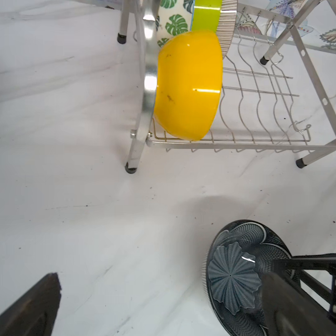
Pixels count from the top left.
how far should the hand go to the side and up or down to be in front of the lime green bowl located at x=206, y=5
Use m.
0.057m right; 0.136m up.

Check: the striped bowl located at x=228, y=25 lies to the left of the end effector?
Nope.

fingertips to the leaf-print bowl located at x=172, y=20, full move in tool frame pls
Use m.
0.017m right; 0.121m up; 0.228m forward.

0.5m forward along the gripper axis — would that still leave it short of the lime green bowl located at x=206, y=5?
Nope.

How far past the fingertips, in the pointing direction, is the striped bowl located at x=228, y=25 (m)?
0.244m.

